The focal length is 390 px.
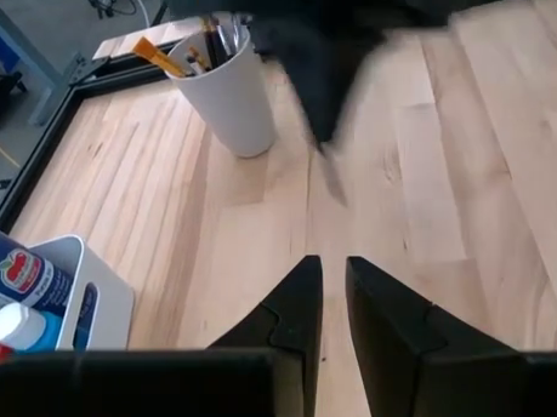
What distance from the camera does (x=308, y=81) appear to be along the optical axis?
22.5 cm

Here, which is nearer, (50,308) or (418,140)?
(50,308)

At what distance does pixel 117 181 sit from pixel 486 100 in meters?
0.433

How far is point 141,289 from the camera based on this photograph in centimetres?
38.5

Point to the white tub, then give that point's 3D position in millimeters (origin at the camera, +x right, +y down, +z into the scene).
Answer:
[90,304], at (-148, 76, 317)

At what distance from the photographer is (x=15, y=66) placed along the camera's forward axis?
2.900m

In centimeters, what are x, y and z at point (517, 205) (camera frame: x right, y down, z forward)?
(19.7, -0.2, 31.2)

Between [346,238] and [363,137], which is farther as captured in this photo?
[363,137]

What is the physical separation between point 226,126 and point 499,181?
26.7 centimetres

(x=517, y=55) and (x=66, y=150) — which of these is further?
(x=66, y=150)

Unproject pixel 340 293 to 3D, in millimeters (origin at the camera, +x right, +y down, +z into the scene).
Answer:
(51, 69, 317)

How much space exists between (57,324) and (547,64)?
50.8 cm

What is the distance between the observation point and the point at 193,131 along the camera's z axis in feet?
1.672

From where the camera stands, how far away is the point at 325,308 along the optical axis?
1.028ft

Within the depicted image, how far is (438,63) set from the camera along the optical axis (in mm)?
442

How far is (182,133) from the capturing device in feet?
1.681

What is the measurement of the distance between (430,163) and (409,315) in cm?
32.6

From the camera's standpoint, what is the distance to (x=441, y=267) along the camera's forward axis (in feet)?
0.994
